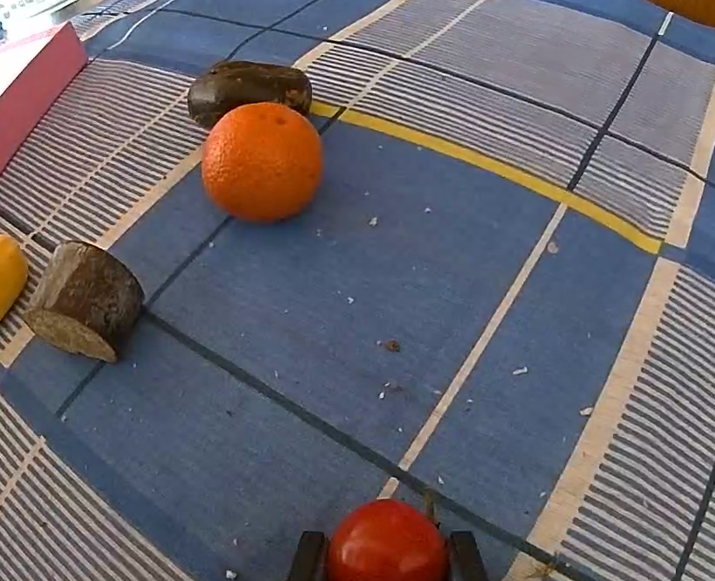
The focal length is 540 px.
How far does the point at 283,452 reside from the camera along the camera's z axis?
0.134m

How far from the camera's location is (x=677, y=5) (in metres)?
0.287

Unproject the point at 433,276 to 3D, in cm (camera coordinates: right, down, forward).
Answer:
(2.3, -0.4, 16.3)

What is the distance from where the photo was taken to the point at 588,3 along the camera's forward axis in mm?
265

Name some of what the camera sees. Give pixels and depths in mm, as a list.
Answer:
- blue checked cloth (703, 284): 152 mm
- red fruit (386, 557): 98 mm

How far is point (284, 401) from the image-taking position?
143 millimetres

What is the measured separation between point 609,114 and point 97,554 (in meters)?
0.245

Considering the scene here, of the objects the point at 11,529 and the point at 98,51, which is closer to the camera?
the point at 11,529

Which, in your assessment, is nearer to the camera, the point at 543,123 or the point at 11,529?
the point at 11,529

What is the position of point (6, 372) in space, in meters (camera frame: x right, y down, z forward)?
(-0.123, 0.022, 0.157)

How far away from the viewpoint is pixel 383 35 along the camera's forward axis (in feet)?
0.820

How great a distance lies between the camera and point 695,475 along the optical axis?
0.389ft

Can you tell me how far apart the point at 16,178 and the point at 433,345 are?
0.212 meters

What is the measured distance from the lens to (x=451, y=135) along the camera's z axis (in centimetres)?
19.9

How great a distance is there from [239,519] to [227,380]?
0.040m

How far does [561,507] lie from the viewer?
0.118 metres

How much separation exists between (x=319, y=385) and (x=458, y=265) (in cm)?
5.7
